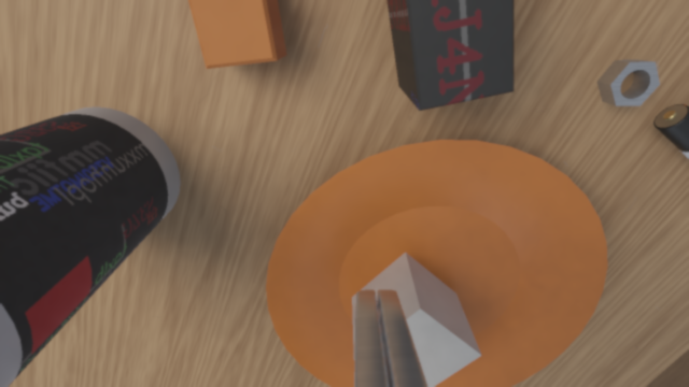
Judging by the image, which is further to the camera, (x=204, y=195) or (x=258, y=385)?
(x=258, y=385)

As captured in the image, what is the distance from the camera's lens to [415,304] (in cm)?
17.2

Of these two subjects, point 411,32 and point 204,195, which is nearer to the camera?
point 411,32

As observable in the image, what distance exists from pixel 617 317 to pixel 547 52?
0.185 meters

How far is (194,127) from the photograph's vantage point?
18.1 centimetres

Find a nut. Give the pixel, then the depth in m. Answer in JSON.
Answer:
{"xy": [637, 87], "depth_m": 0.168}

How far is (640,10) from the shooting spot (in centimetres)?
15.8

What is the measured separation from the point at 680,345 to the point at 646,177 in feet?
0.472

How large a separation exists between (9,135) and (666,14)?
273mm

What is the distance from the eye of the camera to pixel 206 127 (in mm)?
181

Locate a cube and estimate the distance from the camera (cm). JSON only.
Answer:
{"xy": [238, 31], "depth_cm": 13.6}

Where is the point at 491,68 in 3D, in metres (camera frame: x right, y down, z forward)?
(0.048, -0.041, 0.117)

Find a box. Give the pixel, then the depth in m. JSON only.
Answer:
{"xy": [452, 49], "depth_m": 0.115}

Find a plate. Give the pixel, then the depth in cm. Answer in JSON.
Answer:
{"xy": [461, 234], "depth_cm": 20.4}

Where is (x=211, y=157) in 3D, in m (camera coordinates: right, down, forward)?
(-0.070, -0.019, 0.188)

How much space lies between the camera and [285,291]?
0.682 feet

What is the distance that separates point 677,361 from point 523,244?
59.55 inches

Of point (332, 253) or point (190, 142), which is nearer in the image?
point (190, 142)

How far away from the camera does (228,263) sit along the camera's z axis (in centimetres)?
21.7

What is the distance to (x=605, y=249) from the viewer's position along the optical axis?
193mm

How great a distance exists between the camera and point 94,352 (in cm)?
25.0
